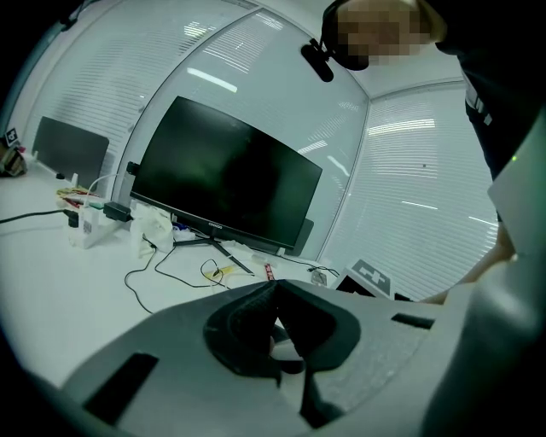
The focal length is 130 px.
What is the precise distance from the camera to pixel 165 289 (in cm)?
19.7

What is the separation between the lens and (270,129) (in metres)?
0.574

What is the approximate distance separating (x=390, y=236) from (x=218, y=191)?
0.861 metres

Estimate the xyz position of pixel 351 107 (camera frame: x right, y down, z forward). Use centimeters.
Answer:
(64.2, -91.2, 77.6)

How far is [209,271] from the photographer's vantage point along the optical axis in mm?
324

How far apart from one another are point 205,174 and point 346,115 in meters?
1.099

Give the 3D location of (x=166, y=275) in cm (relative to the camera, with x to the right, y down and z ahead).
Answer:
(-25.1, 13.5, 23.2)

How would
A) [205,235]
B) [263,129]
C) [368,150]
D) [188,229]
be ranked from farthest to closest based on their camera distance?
1. [368,150]
2. [263,129]
3. [205,235]
4. [188,229]

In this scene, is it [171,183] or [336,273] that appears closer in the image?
[171,183]

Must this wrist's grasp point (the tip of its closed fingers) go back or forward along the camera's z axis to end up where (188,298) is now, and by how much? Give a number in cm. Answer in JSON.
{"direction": "forward", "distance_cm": 10.0}

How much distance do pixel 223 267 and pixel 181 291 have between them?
0.162 meters

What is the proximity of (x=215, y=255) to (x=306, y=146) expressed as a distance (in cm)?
72.6

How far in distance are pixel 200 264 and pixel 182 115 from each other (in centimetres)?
47.3

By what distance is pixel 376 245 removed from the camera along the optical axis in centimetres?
62.0

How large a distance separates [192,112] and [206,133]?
9.7cm

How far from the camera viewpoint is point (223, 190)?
38.8 cm

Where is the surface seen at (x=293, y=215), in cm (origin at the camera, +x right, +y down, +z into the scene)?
(7.2, -0.8, 49.5)

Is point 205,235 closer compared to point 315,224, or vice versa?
point 205,235

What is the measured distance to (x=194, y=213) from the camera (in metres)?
0.365

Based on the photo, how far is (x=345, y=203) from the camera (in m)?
0.886

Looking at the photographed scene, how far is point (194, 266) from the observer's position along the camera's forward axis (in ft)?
1.028

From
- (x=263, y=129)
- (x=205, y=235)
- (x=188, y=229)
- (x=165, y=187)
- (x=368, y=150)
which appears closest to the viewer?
(x=165, y=187)

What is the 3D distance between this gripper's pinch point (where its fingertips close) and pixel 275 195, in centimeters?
36.9

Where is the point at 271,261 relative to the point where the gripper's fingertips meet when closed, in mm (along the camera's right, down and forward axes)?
(-22, 153, 472)

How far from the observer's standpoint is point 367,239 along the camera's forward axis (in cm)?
68.0

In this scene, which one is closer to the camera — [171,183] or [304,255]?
[171,183]

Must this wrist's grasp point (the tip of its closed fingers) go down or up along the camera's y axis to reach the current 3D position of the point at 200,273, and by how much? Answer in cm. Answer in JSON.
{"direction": "down", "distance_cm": 9.7}
